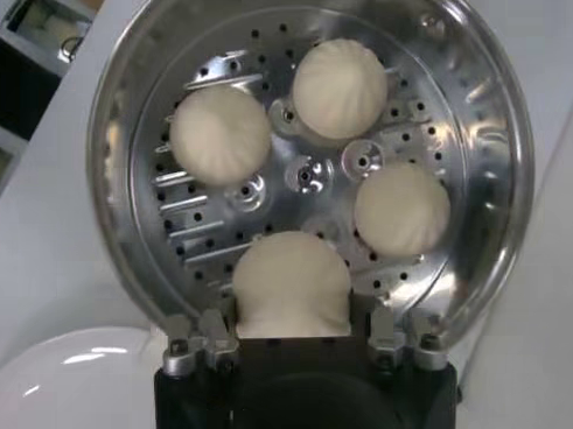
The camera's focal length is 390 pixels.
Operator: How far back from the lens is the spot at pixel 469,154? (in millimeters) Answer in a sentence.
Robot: From the lens, the spot at pixel 469,154 is about 323 mm away.
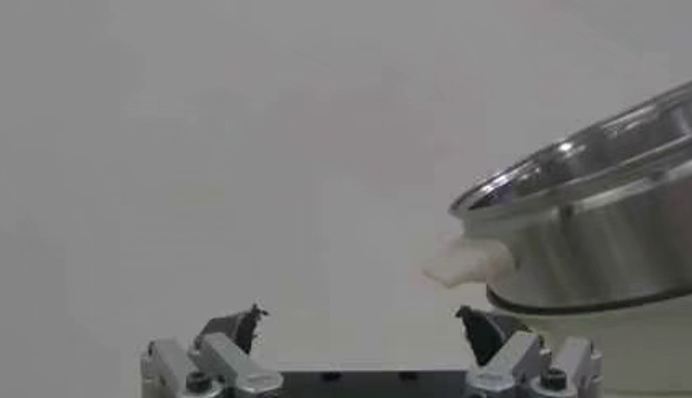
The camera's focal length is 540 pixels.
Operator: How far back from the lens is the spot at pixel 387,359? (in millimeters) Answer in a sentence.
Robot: From the lens, the spot at pixel 387,359 is about 651 mm away.
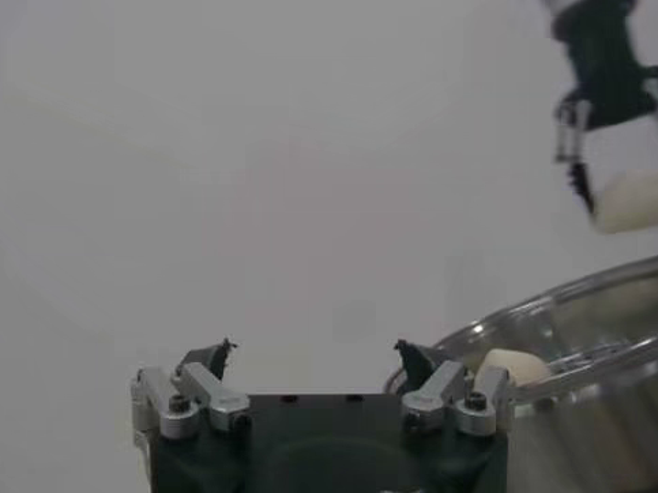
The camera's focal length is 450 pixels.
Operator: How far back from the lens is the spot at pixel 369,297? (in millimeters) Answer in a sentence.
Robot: From the lens, the spot at pixel 369,297 is about 668 mm away.
